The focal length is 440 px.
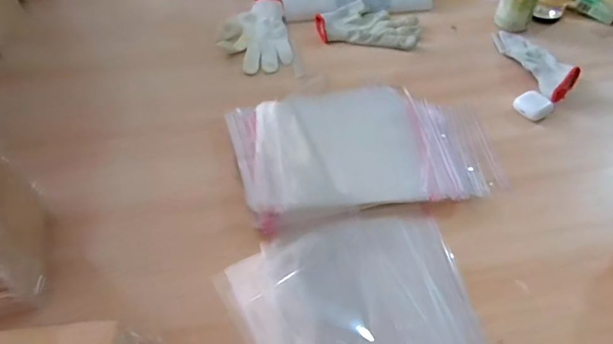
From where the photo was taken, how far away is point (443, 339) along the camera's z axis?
0.476 meters

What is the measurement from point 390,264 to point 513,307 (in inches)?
5.55

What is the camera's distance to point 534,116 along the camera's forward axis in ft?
2.206

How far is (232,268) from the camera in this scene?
1.720ft

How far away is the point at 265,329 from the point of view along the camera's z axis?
487 mm

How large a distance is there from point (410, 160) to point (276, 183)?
0.188 m

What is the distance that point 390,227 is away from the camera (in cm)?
55.5

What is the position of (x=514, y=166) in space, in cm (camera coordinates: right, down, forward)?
(29.8, -0.8, 63.7)

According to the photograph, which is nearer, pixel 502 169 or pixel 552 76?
pixel 502 169

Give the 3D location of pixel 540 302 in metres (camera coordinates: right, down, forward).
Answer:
(0.263, 0.146, 0.499)

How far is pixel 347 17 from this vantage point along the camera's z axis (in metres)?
0.840

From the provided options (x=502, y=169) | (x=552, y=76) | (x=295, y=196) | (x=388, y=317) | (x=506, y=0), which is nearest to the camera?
(x=388, y=317)

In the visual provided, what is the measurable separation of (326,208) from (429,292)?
0.157 m

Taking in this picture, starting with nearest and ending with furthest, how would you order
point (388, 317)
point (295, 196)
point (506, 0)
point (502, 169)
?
point (388, 317)
point (295, 196)
point (502, 169)
point (506, 0)

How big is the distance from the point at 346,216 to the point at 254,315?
0.165 meters

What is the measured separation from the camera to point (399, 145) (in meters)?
0.635

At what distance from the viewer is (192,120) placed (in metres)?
0.684

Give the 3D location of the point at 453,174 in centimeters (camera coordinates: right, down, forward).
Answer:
(19.8, 0.4, 59.6)

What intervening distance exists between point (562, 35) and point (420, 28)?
288mm

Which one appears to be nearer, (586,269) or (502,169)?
(586,269)

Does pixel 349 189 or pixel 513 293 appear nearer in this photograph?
pixel 513 293

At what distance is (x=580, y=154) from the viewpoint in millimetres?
669

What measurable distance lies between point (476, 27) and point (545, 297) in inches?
21.21
